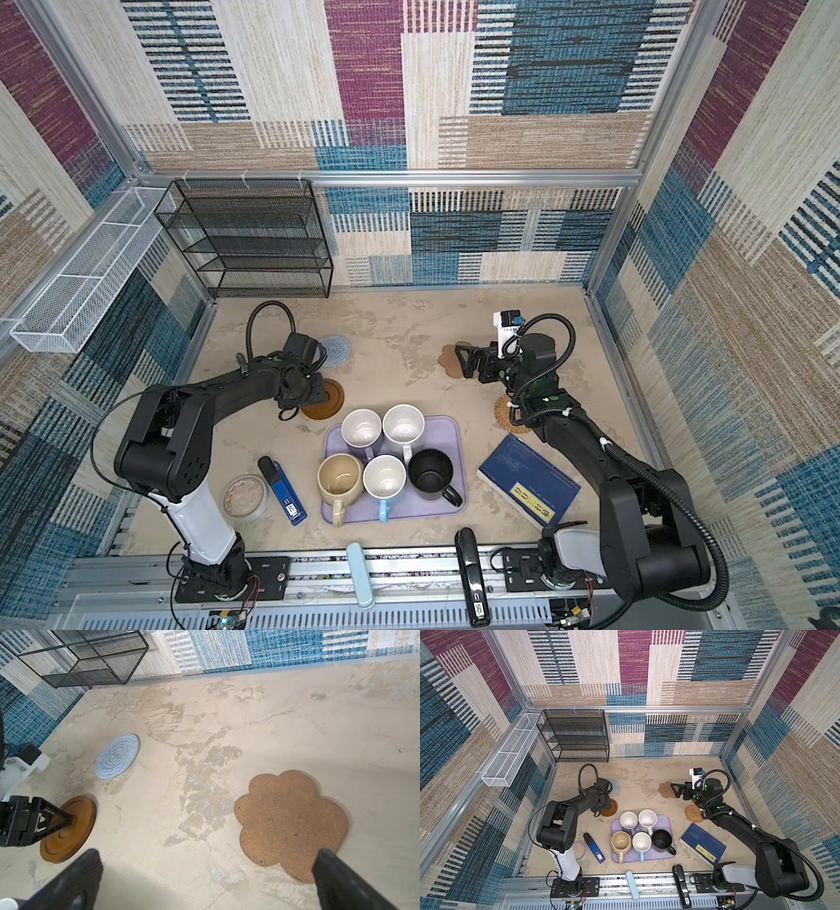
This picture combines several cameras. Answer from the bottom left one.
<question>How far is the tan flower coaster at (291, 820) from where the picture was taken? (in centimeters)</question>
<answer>25.8 cm</answer>
